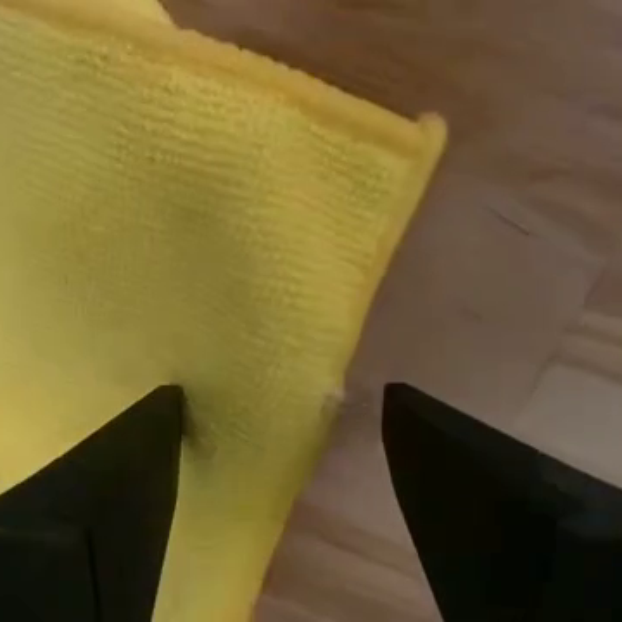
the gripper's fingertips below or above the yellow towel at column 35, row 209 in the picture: below
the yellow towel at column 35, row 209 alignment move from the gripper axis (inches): 2.1 to the left, 1.4 up
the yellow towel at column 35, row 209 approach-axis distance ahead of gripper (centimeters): 2.2
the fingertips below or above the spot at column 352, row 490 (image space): above
